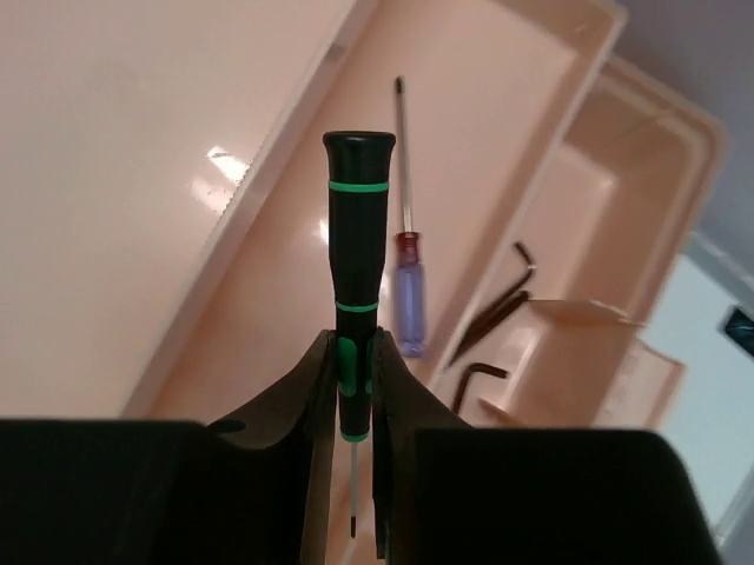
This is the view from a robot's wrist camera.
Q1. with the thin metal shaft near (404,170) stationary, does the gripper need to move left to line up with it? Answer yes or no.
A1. No

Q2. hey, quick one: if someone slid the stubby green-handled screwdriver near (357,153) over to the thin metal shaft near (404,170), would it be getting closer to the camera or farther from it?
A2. farther

